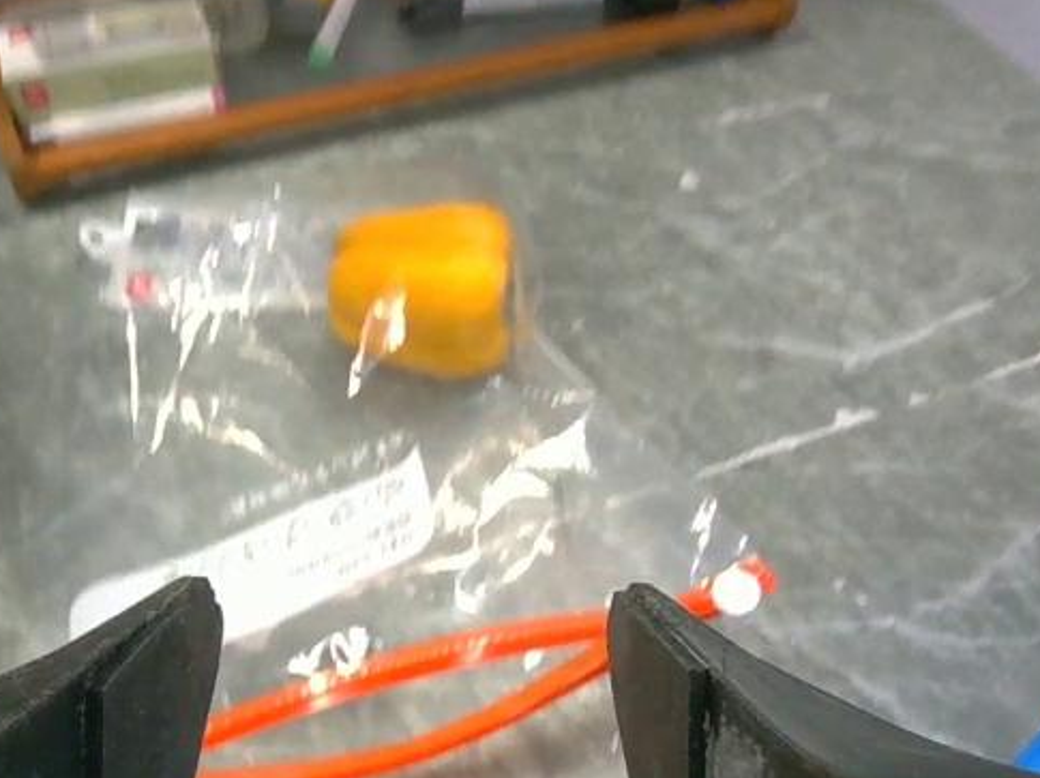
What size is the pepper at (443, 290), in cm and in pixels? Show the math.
Actual span ≈ 7.6 cm
Edge pixels: (331, 290), (509, 290)
Span in the image = 509 - 331 = 178 px
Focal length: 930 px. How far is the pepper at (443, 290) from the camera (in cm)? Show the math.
Distance from the camera = focal length * actual span / span in the image = 930 * 7.6 / 178 = 39.7 cm
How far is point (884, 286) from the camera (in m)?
0.48
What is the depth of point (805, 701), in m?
0.09
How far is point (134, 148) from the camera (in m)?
0.49
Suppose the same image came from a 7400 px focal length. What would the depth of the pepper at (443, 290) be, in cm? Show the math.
Distance from the camera = focal length * actual span / span in the image = 7400 * 7.6 / 178 = 316.0 cm
